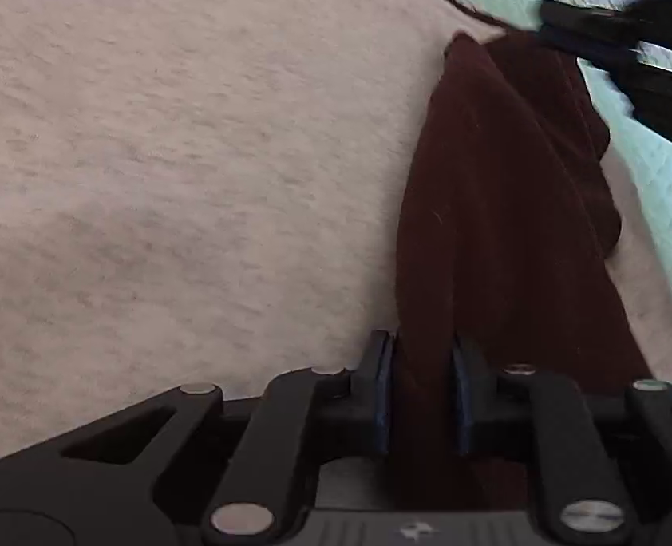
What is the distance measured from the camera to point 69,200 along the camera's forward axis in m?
0.126

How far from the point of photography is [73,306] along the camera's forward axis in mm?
115

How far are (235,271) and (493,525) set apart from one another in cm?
9.7

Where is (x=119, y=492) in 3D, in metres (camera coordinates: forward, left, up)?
(0.070, 0.029, -0.029)

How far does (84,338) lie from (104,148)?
0.051 meters

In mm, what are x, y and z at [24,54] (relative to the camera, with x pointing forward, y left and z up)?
(135, 85, 54)

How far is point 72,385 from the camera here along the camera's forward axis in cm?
10.7

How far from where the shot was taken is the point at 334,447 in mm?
95

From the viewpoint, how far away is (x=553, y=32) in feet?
0.854

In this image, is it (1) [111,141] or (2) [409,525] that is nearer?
(2) [409,525]

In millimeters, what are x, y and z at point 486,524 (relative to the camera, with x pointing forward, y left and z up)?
(65, -17, -30)

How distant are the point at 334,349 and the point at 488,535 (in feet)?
0.290

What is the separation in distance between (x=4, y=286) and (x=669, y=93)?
286 mm

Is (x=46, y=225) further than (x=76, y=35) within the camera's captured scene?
No

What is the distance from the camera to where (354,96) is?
0.729ft

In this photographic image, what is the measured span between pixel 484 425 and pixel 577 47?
23.2cm

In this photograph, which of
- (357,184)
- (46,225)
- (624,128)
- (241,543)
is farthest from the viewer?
(624,128)

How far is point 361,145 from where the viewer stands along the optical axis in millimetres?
205

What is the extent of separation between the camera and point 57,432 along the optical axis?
3.94 inches

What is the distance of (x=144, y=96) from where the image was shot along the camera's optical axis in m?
0.157

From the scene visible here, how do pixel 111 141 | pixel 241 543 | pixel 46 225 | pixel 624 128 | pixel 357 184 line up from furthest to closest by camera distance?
pixel 624 128, pixel 357 184, pixel 111 141, pixel 46 225, pixel 241 543
